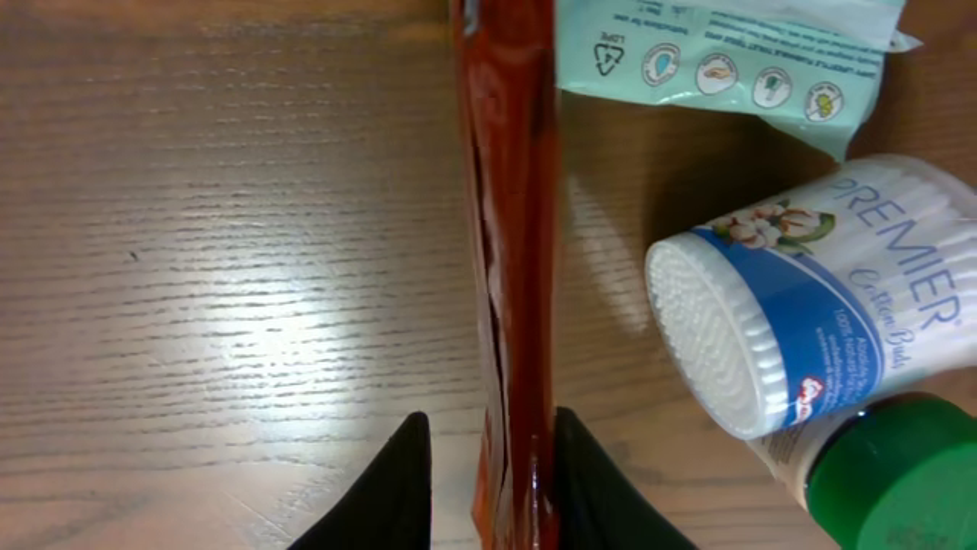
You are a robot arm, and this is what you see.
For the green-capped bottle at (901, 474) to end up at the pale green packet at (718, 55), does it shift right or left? left
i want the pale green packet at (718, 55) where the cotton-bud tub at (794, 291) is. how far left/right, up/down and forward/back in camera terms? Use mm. right by 19 mm / down by 73 mm / back by 8 mm
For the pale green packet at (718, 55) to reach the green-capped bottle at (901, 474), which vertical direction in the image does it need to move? down
